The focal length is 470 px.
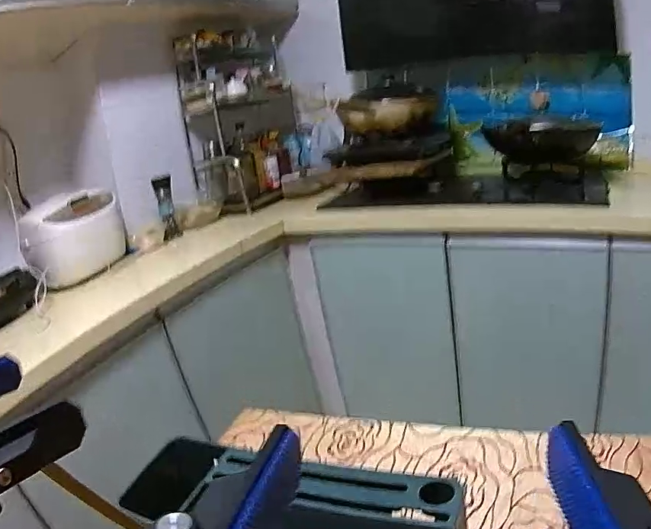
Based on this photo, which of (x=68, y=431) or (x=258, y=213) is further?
(x=258, y=213)

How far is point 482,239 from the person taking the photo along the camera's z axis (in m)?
0.982

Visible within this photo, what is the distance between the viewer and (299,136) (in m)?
1.641

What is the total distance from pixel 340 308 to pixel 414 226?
1.049ft

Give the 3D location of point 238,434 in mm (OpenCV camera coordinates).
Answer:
(-119, 213, 570)

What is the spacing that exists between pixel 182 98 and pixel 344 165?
0.595m

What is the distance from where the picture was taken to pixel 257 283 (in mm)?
1168

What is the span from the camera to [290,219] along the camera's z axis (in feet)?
4.016

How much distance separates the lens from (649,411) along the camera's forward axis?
2.929ft

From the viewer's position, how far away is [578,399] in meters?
0.984

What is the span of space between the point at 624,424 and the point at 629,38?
112.0 centimetres

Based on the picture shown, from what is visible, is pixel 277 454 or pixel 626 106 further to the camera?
pixel 626 106

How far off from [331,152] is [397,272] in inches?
15.58

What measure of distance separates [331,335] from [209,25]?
107.1 centimetres

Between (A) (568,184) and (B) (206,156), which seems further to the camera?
(B) (206,156)

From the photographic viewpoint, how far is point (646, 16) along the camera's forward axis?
1.016 metres

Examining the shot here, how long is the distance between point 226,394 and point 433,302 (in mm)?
538

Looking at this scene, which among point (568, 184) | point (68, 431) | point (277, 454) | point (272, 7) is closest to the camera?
point (277, 454)

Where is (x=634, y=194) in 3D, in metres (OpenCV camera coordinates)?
(0.730, -0.190, 0.948)

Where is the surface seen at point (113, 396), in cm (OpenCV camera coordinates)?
(-40.6, 22.9, 79.3)

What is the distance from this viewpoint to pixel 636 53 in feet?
3.530

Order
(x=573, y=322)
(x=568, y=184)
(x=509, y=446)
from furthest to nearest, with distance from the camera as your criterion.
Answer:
(x=568, y=184)
(x=573, y=322)
(x=509, y=446)

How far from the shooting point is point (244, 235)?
1145 millimetres
